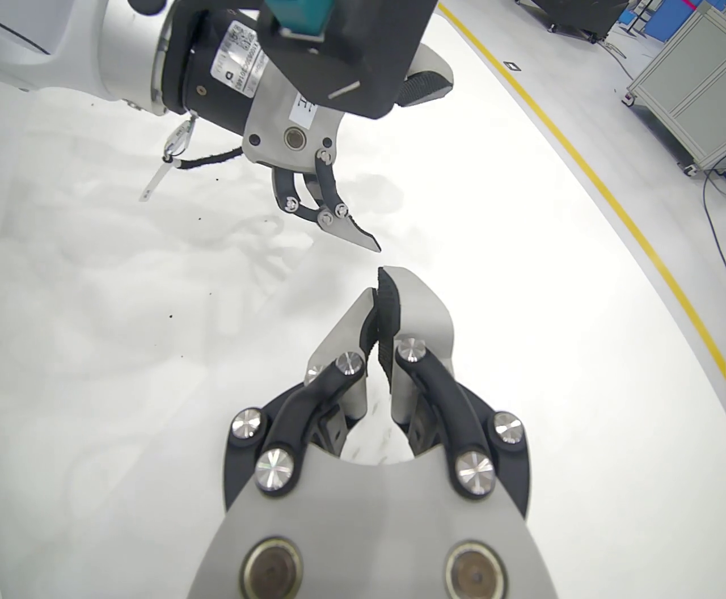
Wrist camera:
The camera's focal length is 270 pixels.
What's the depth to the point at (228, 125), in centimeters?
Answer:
14.9 centimeters
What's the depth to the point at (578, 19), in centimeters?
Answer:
243.5 centimeters
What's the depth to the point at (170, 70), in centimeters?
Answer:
12.2 centimeters
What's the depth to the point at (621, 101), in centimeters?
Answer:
210.3 centimeters
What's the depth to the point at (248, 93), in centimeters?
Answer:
14.0 centimeters
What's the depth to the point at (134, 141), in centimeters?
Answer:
25.2 centimeters
